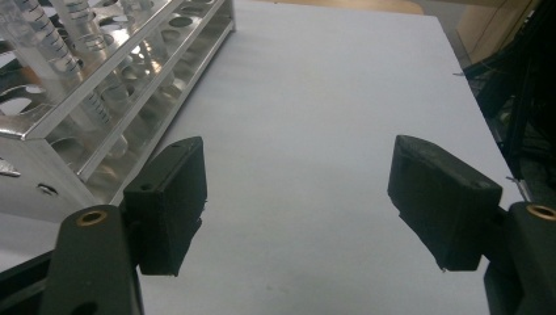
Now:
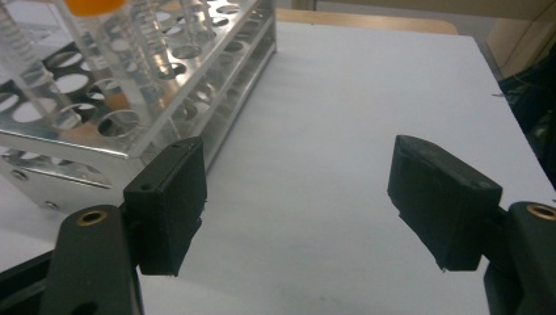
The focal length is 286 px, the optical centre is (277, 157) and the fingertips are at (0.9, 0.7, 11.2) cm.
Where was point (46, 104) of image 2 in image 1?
out of view
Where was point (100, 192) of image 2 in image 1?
[7, 181]
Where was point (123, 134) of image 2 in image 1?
[24, 112]
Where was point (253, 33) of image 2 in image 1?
[205, 9]
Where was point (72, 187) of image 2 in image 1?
out of view
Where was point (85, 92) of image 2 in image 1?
out of view
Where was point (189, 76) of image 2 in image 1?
[117, 48]
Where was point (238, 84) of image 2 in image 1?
[190, 64]
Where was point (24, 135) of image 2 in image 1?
out of view
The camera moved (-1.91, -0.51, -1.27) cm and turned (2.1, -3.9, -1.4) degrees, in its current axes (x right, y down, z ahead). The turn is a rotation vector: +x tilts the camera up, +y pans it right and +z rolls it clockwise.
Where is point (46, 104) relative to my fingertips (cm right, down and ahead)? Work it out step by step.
Same point in image 1: out of view, so can't triangulate
Depth by eye ≈ 14.2 cm
Right of the camera = (x - centre x) × depth / focal length = (46 - 277) × 14.2 / 286 = -11.5 cm
Down from the camera = (y - centre y) × depth / focal length = (104 - 157) × 14.2 / 286 = -2.6 cm
Offset = (right, down, depth) - fingertips = (-11.5, -2.6, 14.2) - (0.9, 0.7, 11.2) = (-12.4, -3.3, 3.0) cm
Between the fingers? no
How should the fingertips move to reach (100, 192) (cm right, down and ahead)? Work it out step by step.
Same point in image 1: (7, 181)
Lens distortion: small
Without the rotation = (7, 181) rotated by (-2.1, 3.9, 1.4) degrees = (40, 184)
Disparity in x = 40 - 100 = -60 px
Pixels from centre = 40 - 277 = -237 px
Depth = (focal length × move right - pixels from centre × move ahead) / disparity = (286 × (-1.91) - (-237) × (-1.27)) / (-60) = (-546.26 - 300.99) / (-60) = -847.25 / (-60) = 14.1 cm
Right of the camera = (x - centre x) × depth / focal length = (100 - 277) × 14.1 / 286 = -8.7 cm
Down from the camera = (y - centre y) × depth / focal length = (192 - 157) × 14.1 / 286 = 1.7 cm
Offset = (right, down, depth) - fingertips = (-8.7, 1.7, 14.1) - (0.9, 0.7, 11.2) = (-9.6, 1.0, 2.9) cm
Between the fingers? no
